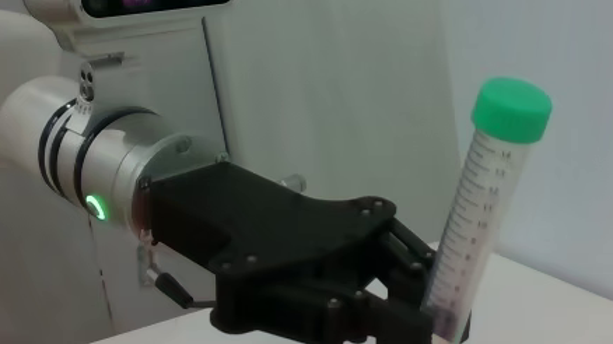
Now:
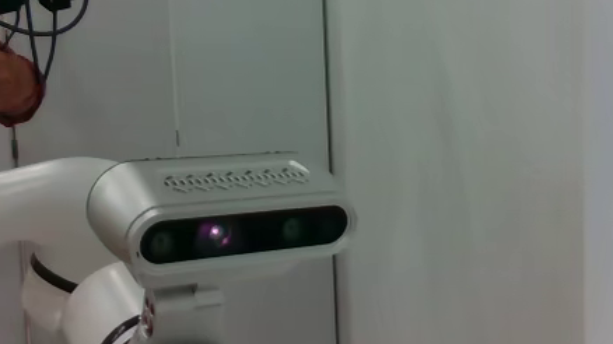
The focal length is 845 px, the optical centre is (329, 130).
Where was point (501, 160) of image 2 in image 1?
[373, 30]
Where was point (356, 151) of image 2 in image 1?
[236, 53]
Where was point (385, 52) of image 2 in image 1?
out of view
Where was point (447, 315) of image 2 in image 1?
[343, 186]
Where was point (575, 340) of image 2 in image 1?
[457, 178]
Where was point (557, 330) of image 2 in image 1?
[440, 173]
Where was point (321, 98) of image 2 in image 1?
hidden
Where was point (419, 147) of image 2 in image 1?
[296, 36]
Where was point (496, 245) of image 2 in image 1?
[378, 111]
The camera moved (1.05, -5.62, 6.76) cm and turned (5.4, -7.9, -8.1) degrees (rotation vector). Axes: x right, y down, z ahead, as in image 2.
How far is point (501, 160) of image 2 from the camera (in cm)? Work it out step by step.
Match in image 1: (373, 30)
Lens distortion: small
Corrected for the turn = (373, 30) rotated by (-5.4, 7.9, 8.1) degrees = (499, 124)
Disparity in y = 124 - 160 = -36 px
Pixels from centre = 124 - 130 = -6 px
Depth = (focal length * move down - pixels from centre * move ahead) / disparity = (845 * (-5.62) - (-6) * 6.76) / (-36) = (-4748.9 - (-40.56)) / (-36) = -4708.34 / (-36) = 130.8 cm
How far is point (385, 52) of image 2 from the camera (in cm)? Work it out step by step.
Match in image 1: out of view, so can't triangulate
Estimated depth ≈ 183.7 cm
